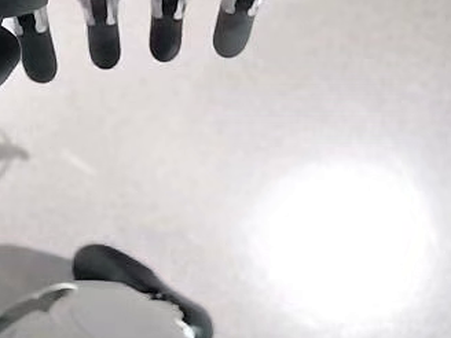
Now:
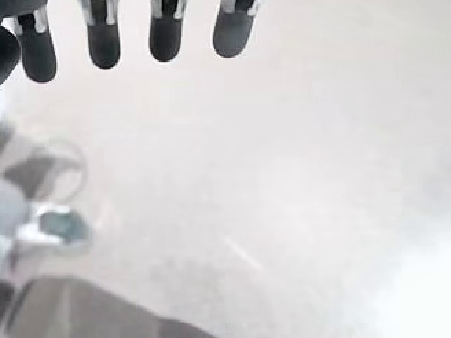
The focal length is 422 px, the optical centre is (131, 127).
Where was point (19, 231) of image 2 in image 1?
out of view
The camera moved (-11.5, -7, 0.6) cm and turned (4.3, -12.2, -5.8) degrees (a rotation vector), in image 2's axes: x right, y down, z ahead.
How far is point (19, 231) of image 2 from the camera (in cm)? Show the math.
In image 1: out of view, so can't triangulate
Depth by eye: about 60.9 cm
